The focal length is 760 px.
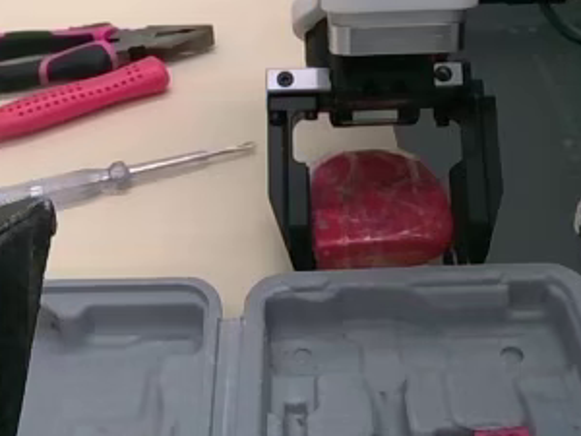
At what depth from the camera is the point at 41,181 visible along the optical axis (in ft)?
1.115

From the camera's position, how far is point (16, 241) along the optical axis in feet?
0.284

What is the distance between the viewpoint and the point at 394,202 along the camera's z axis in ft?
0.995

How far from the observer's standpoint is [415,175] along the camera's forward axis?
0.314 m

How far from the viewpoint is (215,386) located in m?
0.246

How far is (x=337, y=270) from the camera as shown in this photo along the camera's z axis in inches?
11.63

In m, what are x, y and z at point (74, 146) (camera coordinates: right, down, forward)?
(-0.108, -0.036, 0.375)

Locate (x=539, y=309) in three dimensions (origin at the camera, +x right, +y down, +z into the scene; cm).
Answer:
(8.5, 3.1, 26.9)

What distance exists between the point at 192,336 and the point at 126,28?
10.05 inches

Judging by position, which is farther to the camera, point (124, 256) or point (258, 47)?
point (258, 47)

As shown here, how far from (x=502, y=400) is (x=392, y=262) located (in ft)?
0.234

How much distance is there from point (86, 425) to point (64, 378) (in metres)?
0.022

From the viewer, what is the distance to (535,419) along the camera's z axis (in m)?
0.235

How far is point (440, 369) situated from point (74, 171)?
18.9cm

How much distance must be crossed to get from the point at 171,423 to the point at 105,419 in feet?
0.090

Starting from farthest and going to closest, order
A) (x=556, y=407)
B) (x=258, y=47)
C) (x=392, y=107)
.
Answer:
(x=258, y=47), (x=392, y=107), (x=556, y=407)

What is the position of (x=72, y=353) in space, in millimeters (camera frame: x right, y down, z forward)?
(-77, 48, 271)

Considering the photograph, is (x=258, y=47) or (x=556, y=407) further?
(x=258, y=47)

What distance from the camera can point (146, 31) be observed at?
42.2 centimetres

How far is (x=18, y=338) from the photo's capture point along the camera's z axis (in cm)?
8.5

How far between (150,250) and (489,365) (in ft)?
0.469

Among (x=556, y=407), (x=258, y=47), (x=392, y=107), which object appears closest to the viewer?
(x=556, y=407)

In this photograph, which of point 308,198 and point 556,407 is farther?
point 308,198
